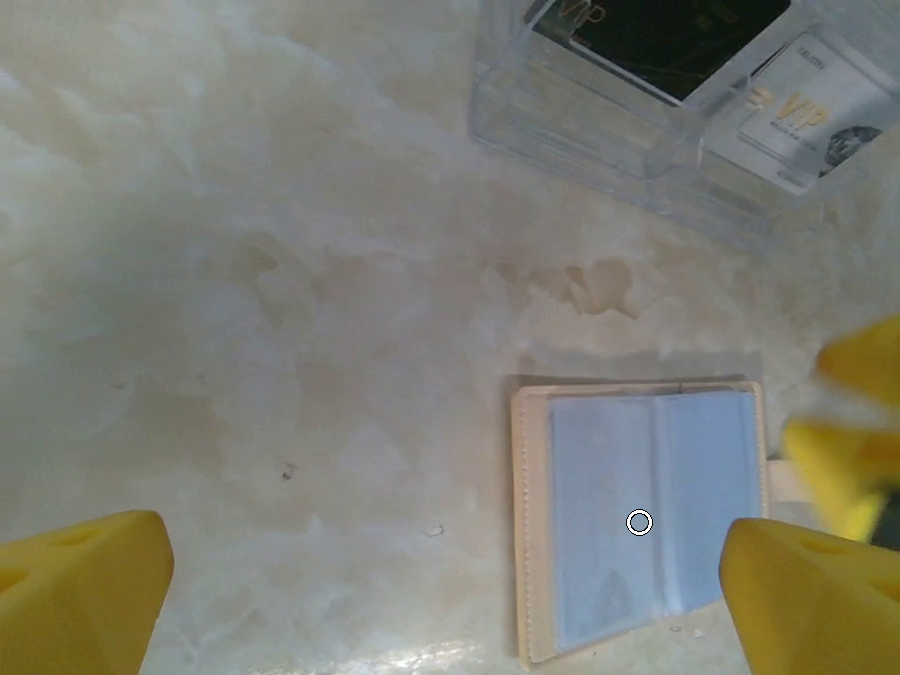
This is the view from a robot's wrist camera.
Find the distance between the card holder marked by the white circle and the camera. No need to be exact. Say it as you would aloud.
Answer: Nine inches
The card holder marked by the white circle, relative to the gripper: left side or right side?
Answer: Right
